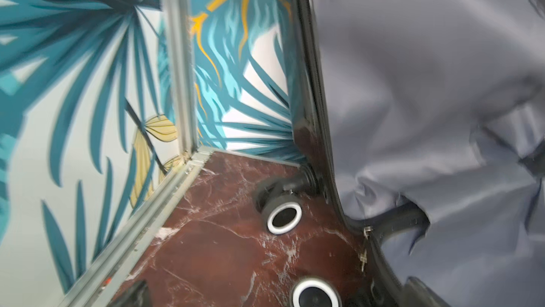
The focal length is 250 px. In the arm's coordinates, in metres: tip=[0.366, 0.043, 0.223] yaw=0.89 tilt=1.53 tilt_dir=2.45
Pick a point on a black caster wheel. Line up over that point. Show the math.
Black caster wheel: pixel (282, 211)
Where the gripper would land: below the image
Gap right in the image: about 0.026 m
Gap up in the image: about 0.171 m
Image right, in the arm's axes = (cos(yaw), sin(yaw)) = (cos(0.89), sin(0.89)) = (0.629, 0.777)
Image up, in the arm's axes = (-sin(yaw), cos(yaw)) = (-0.777, 0.629)
Move = gap right * image right + gap up * image up = 0.026 * (0.629, 0.777) + 0.171 * (-0.777, 0.629) = (-0.117, 0.128) m
Target = tip + move = (0.366, 0.043) + (-0.117, 0.128) = (0.249, 0.171) m
Distance to move = sqrt((-0.117)^2 + 0.128^2) = 0.173 m
Lined up before the move (within 0.02 m)? 0.173 >= 0.02, so no
